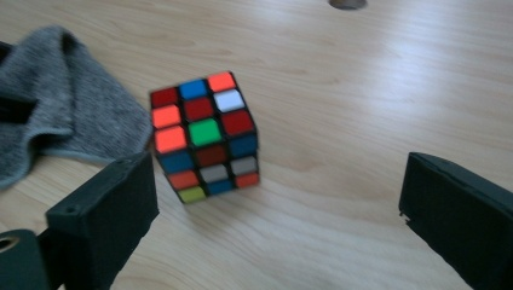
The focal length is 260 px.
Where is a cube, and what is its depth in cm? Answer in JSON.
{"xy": [207, 135], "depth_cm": 14.0}
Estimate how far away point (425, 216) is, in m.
0.078
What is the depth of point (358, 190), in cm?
17.8
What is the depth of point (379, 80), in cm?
24.4
